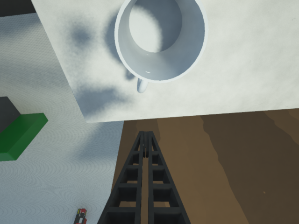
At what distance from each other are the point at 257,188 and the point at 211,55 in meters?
0.471

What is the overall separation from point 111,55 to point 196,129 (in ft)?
1.841

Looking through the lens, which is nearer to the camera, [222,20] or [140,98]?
[222,20]

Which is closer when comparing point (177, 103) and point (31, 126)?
point (177, 103)

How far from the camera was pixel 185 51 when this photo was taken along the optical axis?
0.584 ft

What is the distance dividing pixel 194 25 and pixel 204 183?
1.623 ft

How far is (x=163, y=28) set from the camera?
0.220 meters

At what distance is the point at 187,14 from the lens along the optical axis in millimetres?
172

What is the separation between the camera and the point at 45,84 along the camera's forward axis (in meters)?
1.100

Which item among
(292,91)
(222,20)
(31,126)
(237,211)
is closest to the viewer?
(222,20)

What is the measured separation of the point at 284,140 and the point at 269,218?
35.3 cm

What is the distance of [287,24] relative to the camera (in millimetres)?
224

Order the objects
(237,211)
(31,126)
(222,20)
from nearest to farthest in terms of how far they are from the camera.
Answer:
(222,20), (237,211), (31,126)

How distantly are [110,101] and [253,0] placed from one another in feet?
0.911

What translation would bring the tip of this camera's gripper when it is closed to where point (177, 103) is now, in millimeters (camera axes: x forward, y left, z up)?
(184, -62, 36)

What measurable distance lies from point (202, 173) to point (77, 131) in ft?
4.014

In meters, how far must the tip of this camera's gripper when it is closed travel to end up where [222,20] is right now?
0.212

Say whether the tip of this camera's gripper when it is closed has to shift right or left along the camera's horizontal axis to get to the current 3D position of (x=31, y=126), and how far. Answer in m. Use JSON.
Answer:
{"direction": "left", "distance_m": 0.889}

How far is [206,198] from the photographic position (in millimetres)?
459

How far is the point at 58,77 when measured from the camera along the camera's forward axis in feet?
3.497

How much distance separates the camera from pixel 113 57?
24.9 centimetres

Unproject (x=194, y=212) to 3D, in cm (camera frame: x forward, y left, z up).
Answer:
(43.3, -13.2, -29.4)

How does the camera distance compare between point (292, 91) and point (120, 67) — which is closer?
point (120, 67)

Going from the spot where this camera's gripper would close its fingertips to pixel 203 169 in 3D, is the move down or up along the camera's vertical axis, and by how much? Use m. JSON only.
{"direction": "down", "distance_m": 0.190}

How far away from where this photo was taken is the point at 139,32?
22.3 centimetres

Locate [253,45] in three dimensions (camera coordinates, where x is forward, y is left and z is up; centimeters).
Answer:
(24.1, -16.8, 10.8)

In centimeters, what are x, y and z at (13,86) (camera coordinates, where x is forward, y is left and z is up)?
(110.5, 101.4, 19.0)
